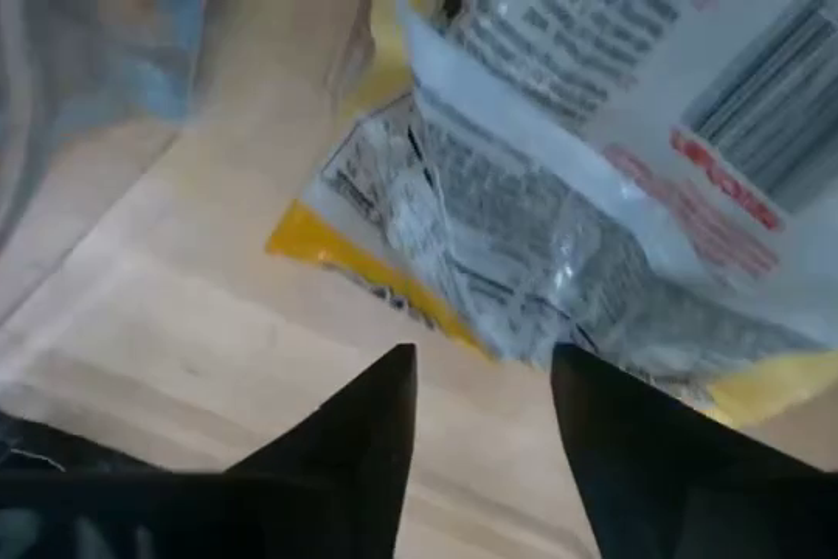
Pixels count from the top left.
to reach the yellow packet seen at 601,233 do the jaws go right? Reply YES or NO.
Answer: YES
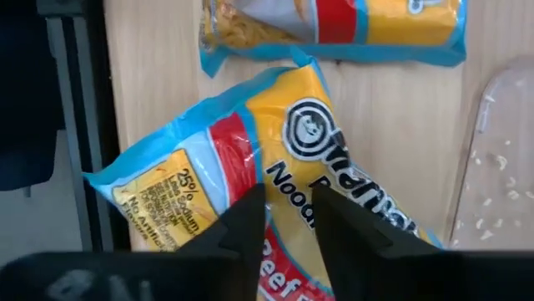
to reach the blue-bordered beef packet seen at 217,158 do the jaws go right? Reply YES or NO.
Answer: NO
